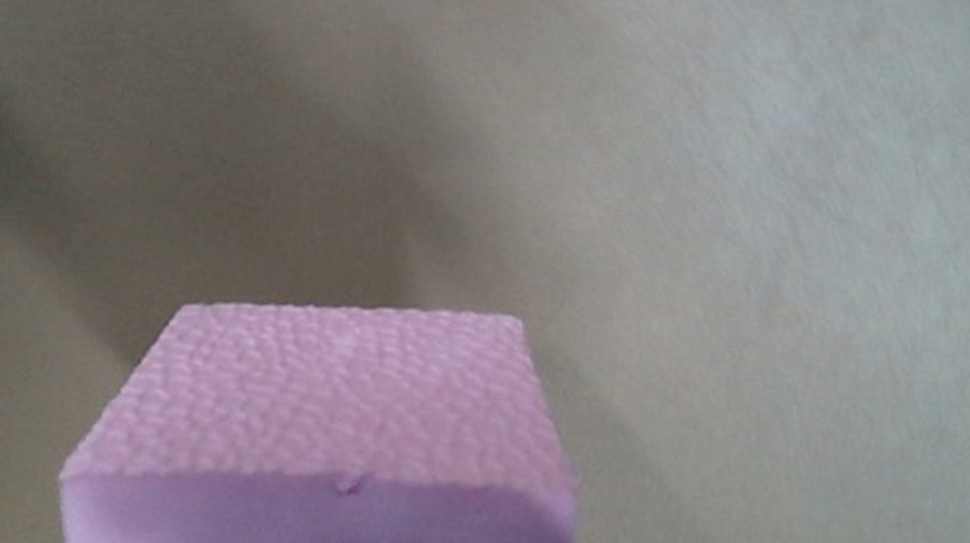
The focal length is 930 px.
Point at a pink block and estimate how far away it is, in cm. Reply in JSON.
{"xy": [320, 501], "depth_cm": 10.9}
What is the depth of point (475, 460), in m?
0.115
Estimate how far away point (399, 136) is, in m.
0.206
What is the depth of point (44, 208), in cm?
22.0
